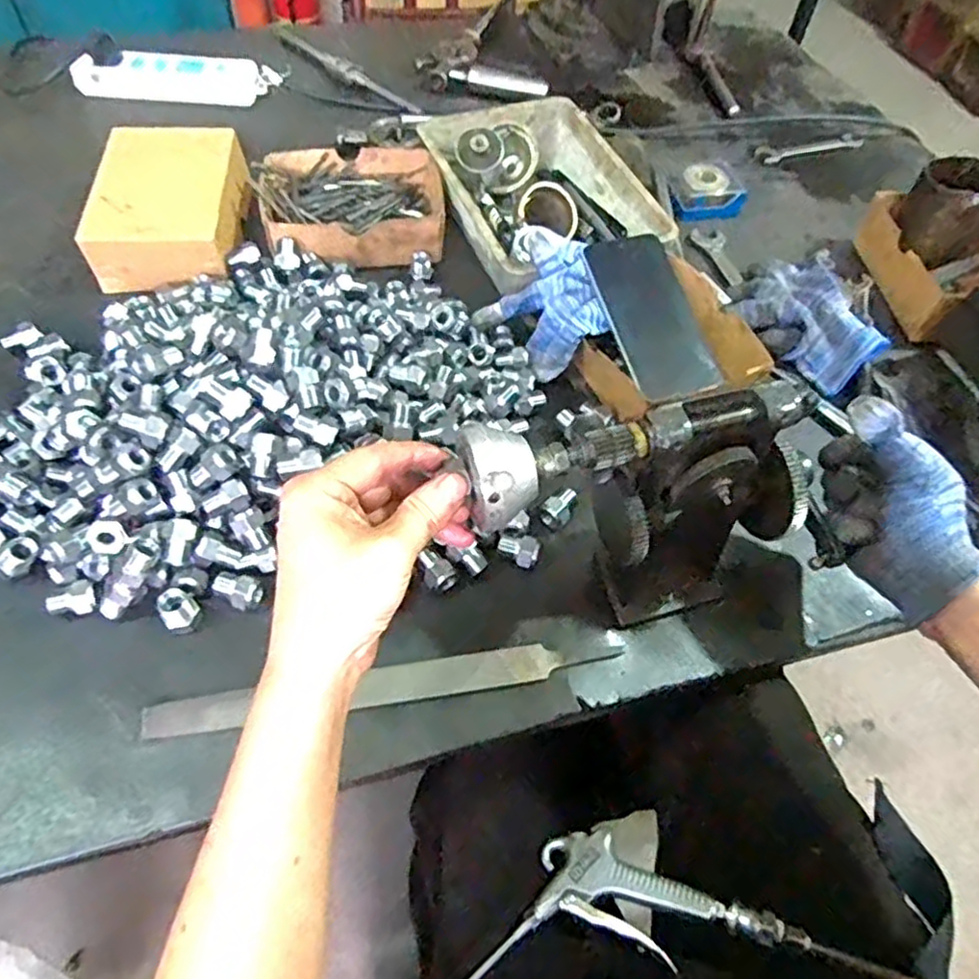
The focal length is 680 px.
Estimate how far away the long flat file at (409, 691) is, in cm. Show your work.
Opposite edges: (139, 724), (625, 648)
Actual size ≈ 31.3 cm
Size in pixels = √((625 − 139)² + (724 − 648)²) = 492 px
Depth = focal length × actual size / size in pixels = 680 × 31.3 / 492 = 43.3 cm
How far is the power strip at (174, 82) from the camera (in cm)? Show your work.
Opposite edges: (68, 70), (280, 85)
Actual size ≈ 24.8 cm
Size in pixels = √((280 − 68)² + (85 − 70)²) = 213 px
Depth = focal length × actual size / size in pixels = 680 × 24.8 / 213 = 79.2 cm
